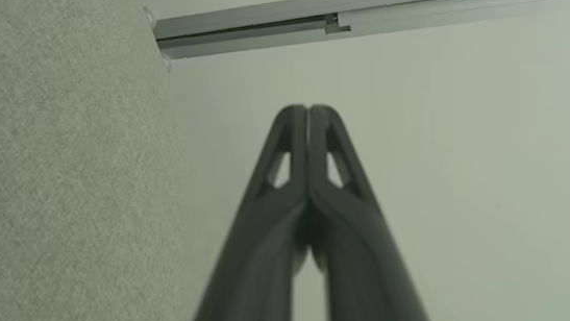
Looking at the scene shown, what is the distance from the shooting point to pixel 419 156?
78.6 cm

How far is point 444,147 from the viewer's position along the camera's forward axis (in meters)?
0.771

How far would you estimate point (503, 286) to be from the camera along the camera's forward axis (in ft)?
3.079

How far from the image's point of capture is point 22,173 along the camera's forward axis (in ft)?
0.779

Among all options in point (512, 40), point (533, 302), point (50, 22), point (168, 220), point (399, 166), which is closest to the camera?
point (50, 22)

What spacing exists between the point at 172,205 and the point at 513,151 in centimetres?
57.1

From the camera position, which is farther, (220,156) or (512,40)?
(220,156)

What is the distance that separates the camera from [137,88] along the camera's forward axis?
0.360 meters

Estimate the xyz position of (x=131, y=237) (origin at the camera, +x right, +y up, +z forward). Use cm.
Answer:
(-9.3, -4.5, 32.8)

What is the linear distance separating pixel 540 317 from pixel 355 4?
0.722 m

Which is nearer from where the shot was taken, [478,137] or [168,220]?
[168,220]

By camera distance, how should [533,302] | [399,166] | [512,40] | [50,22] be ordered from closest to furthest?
[50,22] < [512,40] < [399,166] < [533,302]

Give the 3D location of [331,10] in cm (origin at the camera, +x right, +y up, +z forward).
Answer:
(6.4, 20.2, 66.1)

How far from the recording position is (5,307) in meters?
0.226

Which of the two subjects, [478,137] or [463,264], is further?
[463,264]

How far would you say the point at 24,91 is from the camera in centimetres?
24.1

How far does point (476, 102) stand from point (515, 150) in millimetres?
110

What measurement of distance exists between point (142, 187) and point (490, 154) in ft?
1.935

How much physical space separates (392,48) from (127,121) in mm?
445

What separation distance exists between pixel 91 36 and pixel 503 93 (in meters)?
0.588

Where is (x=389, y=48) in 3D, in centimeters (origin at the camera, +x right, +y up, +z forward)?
(14.5, 15.6, 68.3)

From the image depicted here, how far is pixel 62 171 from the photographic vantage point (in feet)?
0.868

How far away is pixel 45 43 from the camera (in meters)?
0.261
